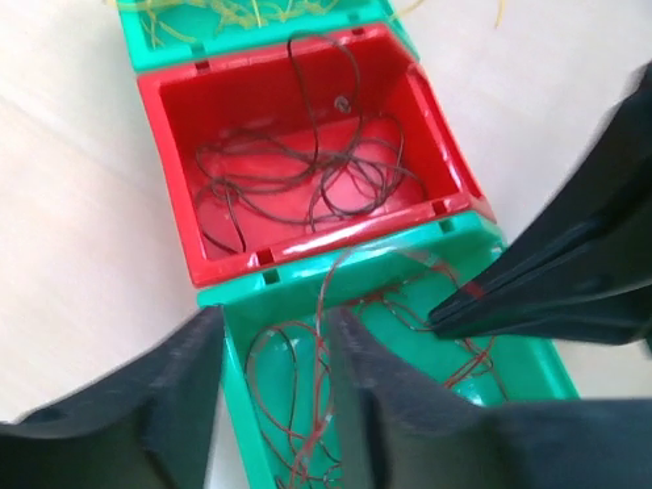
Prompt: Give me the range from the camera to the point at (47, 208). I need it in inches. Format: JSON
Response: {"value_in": 12.1}

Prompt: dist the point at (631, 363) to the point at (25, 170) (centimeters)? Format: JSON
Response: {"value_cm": 39.8}

